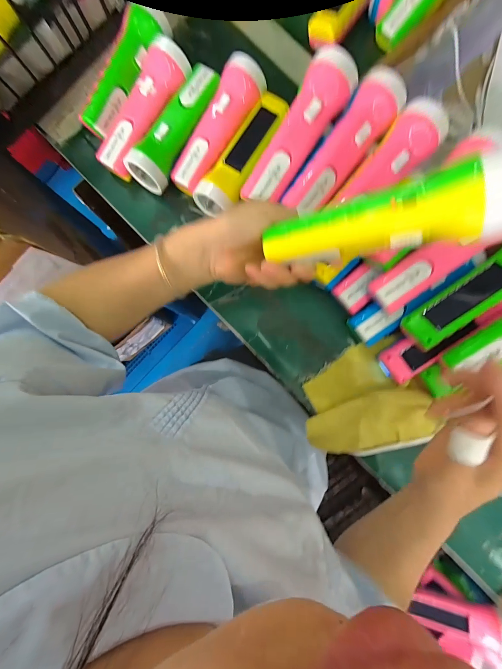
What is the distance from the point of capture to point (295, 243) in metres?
0.229

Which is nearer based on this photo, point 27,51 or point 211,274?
point 211,274

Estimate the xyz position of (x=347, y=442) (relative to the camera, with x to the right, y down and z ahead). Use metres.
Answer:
(0.123, 0.137, 0.348)

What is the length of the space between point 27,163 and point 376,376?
139.1 centimetres

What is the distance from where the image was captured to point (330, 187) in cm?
30.2

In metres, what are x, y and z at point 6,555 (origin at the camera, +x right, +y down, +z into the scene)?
(-0.099, 0.089, 0.111)

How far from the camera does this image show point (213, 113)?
1.090 feet

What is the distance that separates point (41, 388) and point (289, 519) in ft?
0.650

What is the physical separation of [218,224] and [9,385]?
0.581 ft

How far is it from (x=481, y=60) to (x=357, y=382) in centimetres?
45.0

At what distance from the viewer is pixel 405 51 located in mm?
362

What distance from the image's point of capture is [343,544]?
335mm

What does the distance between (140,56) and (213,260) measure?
1.015ft

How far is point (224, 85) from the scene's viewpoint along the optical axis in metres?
0.328

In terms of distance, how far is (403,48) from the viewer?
360 millimetres

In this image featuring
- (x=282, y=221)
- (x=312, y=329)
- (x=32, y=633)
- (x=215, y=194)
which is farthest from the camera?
(x=312, y=329)

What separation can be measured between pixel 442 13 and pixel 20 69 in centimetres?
53.4

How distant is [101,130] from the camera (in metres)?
0.340

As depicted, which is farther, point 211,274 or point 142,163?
point 142,163

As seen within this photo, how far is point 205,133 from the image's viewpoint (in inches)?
13.16

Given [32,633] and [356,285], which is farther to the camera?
[356,285]

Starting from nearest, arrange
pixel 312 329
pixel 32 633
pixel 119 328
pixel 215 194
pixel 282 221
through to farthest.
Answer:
pixel 32 633
pixel 282 221
pixel 119 328
pixel 215 194
pixel 312 329

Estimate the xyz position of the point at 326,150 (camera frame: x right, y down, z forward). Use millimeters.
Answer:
(81, -197, 293)
